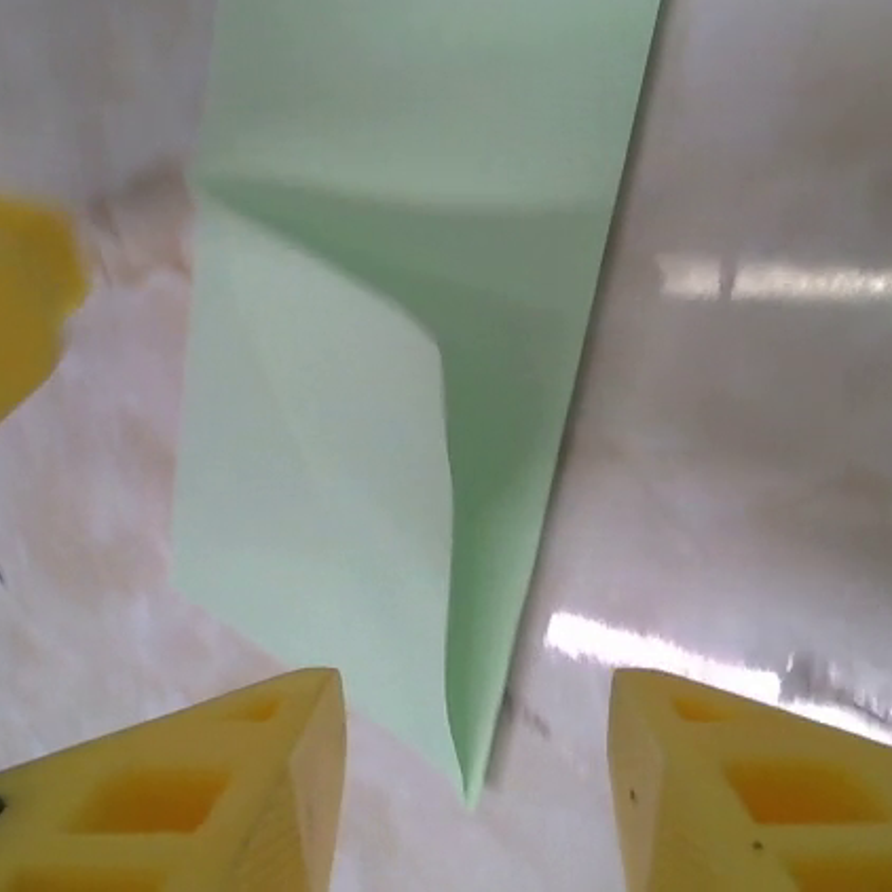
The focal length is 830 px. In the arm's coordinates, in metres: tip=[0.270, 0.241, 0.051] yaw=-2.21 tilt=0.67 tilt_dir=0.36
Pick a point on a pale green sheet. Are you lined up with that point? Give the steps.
Pale green sheet: pixel (434, 41)
Going straight down, the gripper lands at: (633, 596)
Gap right in the picture ≈ -0.036 m
Gap up in the picture ≈ 0.088 m
Picture right, in the arm's axes = (cos(yaw), sin(yaw)) = (cos(-2.21), sin(-2.21)) = (-0.597, -0.803)
Picture up, in the arm's axes = (-sin(yaw), cos(yaw)) = (0.803, -0.597)
Move = gap right × picture right + gap up × picture up = -0.036 × (-0.597, -0.803) + 0.088 × (0.803, -0.597) = (0.092, -0.024) m
Goal = tip + move = (0.270, 0.241) + (0.092, -0.024) = (0.362, 0.217) m
Distance to move = √(0.092² + (-0.024)²) = 0.095 m
Lined up (within 0.02 m)? 0.095 ≥ 0.02, so no
